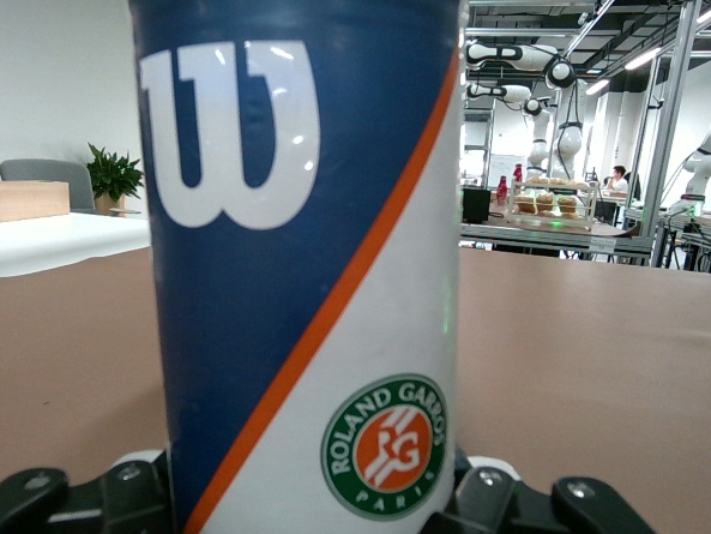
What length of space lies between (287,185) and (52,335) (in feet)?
1.556

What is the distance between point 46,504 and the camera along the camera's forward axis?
0.318ft

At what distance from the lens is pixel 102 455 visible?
271 mm

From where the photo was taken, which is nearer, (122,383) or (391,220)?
(391,220)

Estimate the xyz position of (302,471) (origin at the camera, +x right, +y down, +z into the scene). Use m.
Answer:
(-0.009, 0.033, 0.076)

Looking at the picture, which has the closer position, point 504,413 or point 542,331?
point 504,413

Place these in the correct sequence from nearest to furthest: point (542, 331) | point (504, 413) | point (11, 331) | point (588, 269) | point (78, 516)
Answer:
point (78, 516), point (504, 413), point (11, 331), point (542, 331), point (588, 269)

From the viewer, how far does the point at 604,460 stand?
30.0 cm

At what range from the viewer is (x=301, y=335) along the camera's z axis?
0.072m

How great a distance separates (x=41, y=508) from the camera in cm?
9.6

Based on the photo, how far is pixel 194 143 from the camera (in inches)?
2.75

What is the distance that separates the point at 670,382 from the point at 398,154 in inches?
18.51

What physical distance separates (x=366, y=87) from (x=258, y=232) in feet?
0.087

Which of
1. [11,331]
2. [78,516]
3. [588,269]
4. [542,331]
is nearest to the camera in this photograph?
[78,516]

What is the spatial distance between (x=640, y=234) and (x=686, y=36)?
645 mm

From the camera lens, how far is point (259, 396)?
75 mm

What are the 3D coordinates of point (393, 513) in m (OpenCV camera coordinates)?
(0.007, 0.043, 0.082)

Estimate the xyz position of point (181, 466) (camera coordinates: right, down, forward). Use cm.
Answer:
(-3.2, 3.7, 8.6)

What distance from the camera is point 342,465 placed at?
7.7 centimetres

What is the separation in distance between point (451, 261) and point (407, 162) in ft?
0.068

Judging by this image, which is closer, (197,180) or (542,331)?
(197,180)

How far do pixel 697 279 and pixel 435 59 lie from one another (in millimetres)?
1097

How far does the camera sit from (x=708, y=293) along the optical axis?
31.59 inches
